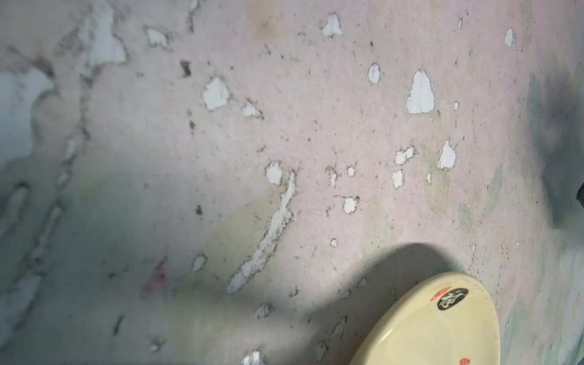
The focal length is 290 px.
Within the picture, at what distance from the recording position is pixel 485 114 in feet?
0.550

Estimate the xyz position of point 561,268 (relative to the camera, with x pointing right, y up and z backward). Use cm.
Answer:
(30.8, -9.0, -28.7)

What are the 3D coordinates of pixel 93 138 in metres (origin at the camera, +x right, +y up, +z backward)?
(-0.043, 0.008, -0.070)

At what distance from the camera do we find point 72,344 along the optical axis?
0.217ft

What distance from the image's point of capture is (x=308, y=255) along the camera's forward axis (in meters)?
0.099

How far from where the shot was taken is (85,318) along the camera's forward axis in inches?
2.66

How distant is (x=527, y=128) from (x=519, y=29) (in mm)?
64

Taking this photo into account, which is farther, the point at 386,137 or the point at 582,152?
the point at 582,152

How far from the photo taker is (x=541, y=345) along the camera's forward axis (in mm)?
265

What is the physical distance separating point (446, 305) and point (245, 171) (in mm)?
125

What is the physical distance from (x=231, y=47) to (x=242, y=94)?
0.44 inches

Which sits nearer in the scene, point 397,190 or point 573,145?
point 397,190

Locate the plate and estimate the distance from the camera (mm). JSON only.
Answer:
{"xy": [432, 354], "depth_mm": 141}

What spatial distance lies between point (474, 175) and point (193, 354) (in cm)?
16.9

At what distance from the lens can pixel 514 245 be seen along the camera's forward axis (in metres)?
0.205

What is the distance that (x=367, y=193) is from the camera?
0.115 metres

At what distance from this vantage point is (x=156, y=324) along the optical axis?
7.4cm

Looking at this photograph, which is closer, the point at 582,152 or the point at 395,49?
the point at 395,49
